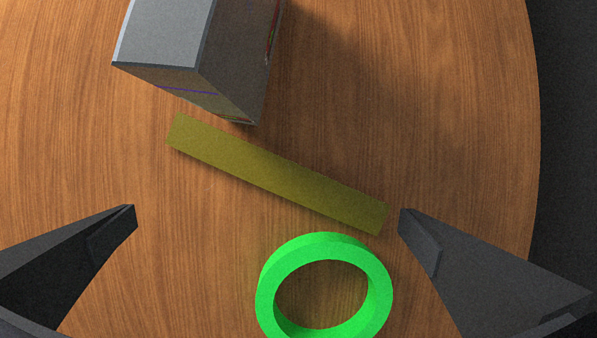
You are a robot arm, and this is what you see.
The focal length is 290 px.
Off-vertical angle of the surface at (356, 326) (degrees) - 0 degrees
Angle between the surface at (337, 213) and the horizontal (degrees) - 0 degrees
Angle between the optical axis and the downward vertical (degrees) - 5 degrees
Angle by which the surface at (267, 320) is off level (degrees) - 0 degrees
